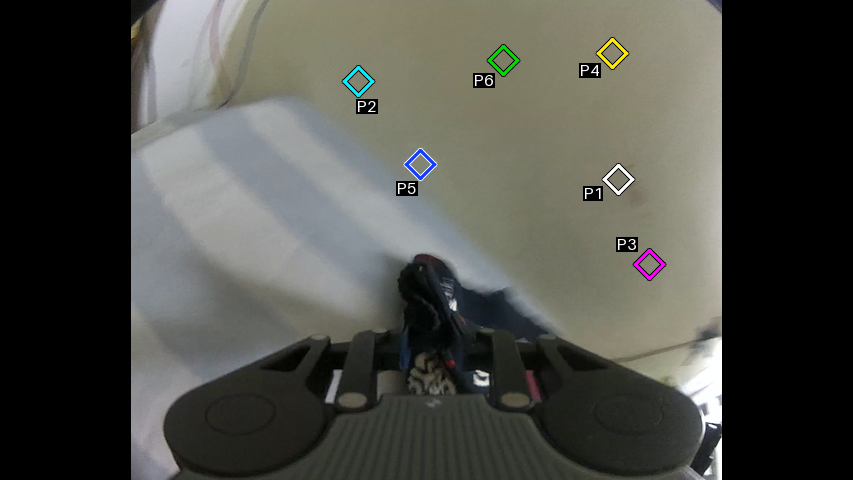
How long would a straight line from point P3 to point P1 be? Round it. 16 cm
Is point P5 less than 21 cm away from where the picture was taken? No
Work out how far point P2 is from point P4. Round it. 25 cm
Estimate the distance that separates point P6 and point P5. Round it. 14 cm
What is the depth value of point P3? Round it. 31 cm
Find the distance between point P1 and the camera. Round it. 25 cm
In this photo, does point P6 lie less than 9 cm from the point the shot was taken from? No
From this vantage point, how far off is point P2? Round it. 23 cm
